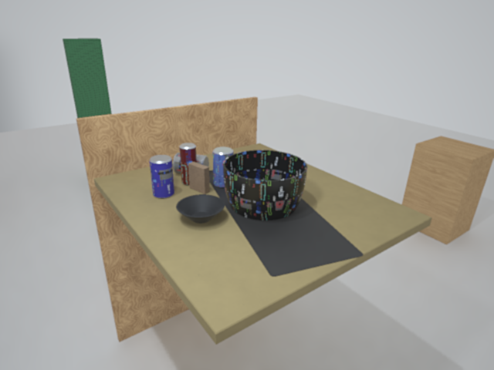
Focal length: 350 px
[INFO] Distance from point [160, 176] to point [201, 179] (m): 0.128 m
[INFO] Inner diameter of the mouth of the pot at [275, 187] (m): 0.232 m
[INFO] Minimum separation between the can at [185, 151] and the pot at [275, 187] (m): 0.135 m
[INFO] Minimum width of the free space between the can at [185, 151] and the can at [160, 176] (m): 0.053 m
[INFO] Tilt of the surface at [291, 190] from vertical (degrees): 3°
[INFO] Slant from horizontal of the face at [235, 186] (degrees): 87°
